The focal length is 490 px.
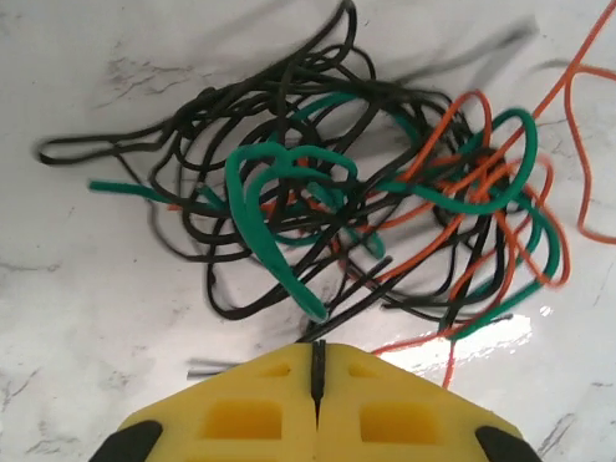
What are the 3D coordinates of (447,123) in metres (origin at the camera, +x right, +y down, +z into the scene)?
(0.045, -0.035, 0.157)

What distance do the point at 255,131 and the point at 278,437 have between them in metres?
0.111

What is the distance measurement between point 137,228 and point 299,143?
6.1 cm

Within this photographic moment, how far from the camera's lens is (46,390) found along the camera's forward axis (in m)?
0.167

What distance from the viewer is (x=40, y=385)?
0.167 m

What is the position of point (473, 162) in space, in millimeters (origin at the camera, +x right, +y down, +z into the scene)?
(52, -22, 152)

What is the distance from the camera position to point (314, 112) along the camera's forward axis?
157mm

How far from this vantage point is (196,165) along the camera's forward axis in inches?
6.32

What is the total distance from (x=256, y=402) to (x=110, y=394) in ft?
0.389

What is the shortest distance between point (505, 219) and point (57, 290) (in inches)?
5.98

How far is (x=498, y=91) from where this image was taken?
16.2 cm

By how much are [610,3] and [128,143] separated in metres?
0.169

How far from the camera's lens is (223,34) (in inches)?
6.13

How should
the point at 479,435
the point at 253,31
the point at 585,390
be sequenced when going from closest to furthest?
1. the point at 479,435
2. the point at 253,31
3. the point at 585,390

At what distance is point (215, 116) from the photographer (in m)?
0.157

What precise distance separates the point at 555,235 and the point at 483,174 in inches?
1.52

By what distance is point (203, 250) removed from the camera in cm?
16.4

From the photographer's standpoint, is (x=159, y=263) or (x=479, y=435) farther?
(x=159, y=263)

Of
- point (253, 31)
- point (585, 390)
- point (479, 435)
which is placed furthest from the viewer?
point (585, 390)

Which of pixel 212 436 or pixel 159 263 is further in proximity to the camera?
pixel 159 263

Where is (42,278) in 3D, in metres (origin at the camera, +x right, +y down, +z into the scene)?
(-0.089, 0.016, 0.163)

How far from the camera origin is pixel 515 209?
6.47 inches

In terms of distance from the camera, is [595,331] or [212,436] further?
[595,331]
